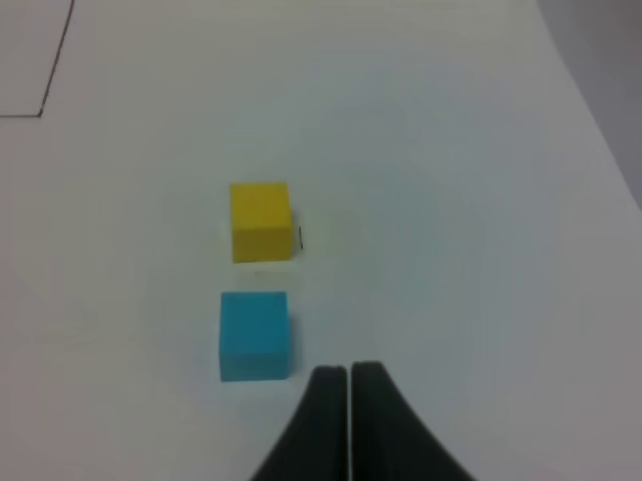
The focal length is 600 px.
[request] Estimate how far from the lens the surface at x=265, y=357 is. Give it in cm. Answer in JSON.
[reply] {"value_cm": 33.8}
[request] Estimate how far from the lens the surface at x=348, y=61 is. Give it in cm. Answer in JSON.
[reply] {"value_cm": 56.3}
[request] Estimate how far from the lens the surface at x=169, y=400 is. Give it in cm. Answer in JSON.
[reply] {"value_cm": 34.9}
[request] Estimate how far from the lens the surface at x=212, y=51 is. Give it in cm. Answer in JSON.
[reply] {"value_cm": 55.5}
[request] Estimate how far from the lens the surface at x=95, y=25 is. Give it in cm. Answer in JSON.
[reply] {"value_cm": 56.5}
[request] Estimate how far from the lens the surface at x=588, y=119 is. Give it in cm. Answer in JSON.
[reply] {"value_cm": 53.5}
